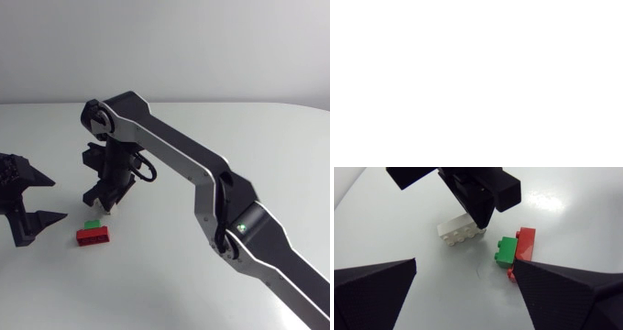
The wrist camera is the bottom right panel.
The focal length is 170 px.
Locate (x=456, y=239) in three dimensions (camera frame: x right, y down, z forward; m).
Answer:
(-0.032, -0.013, 0.241)

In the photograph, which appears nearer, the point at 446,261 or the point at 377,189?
the point at 446,261

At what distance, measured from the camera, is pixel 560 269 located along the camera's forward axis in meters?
0.072

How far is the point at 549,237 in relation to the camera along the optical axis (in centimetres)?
21.7

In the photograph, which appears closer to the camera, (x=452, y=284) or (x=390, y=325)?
(x=390, y=325)

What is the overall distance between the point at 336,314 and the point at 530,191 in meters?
0.275

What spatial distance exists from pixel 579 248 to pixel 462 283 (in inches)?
6.59

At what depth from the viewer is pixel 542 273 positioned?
7.8cm

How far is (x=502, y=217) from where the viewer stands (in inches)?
9.73

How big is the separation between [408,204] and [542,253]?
0.884 ft

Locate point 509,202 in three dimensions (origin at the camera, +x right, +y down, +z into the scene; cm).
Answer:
(2.5, -3.4, 12.4)

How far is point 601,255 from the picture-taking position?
186 mm

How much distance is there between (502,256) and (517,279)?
0.083 metres

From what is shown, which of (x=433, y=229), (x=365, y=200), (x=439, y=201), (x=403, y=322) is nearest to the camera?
(x=403, y=322)

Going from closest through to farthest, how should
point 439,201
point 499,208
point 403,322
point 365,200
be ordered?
point 499,208
point 403,322
point 439,201
point 365,200

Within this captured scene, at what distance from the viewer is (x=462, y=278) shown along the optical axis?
0.227 m

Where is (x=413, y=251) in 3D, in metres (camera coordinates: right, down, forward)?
(-0.108, 0.007, 0.265)

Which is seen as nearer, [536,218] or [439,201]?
[536,218]

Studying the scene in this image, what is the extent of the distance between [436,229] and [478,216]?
11.9cm

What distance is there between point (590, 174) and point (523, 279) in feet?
0.864

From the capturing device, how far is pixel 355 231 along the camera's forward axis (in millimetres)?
332

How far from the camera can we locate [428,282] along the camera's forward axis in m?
0.237

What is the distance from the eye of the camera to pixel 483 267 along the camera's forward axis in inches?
8.89
